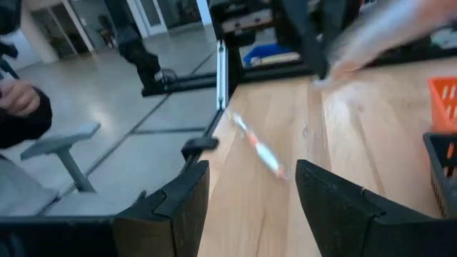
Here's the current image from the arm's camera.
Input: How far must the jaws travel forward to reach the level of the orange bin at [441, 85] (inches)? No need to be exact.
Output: about 7 in
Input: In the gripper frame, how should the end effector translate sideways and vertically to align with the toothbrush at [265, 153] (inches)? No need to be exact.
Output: right: 1 in; down: 3 in
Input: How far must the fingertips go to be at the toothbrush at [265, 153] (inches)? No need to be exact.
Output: about 8 in
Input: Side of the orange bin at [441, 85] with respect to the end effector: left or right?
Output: right
